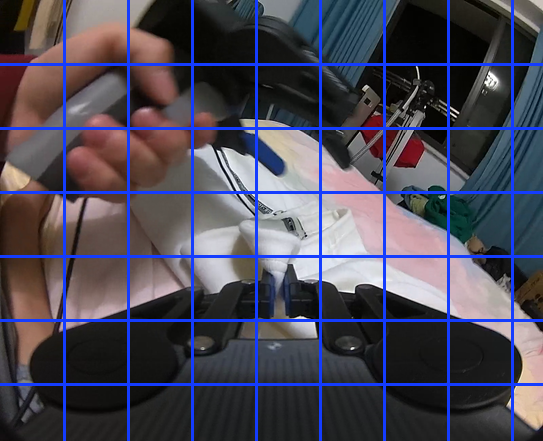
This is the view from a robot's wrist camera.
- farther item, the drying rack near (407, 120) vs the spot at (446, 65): The spot at (446, 65)
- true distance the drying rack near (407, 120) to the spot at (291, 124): 4 ft
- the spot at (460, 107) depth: 5 ft
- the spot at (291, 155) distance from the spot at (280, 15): 6 ft
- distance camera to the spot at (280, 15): 6 ft
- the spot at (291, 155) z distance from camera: 2 ft
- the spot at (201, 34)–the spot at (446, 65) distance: 7 ft
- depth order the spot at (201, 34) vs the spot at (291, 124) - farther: The spot at (291, 124)
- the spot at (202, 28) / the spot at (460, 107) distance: 7 ft
